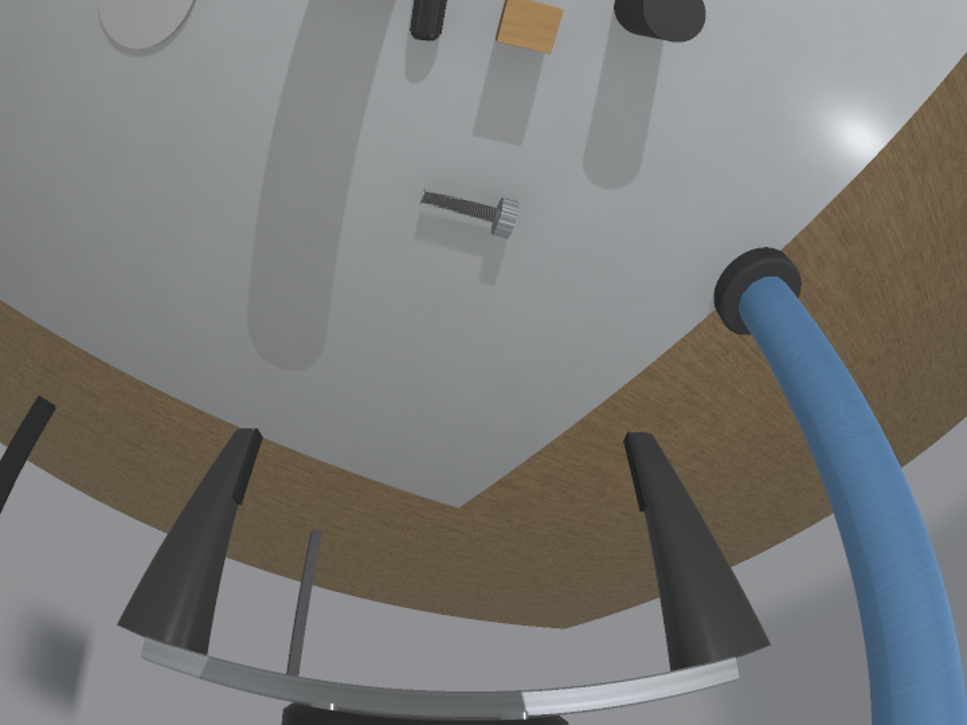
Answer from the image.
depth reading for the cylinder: 17.0 centimeters
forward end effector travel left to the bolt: 21.2 centimeters
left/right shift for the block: Right: 4.2 centimeters
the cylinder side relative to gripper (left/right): Right
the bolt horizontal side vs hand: Right
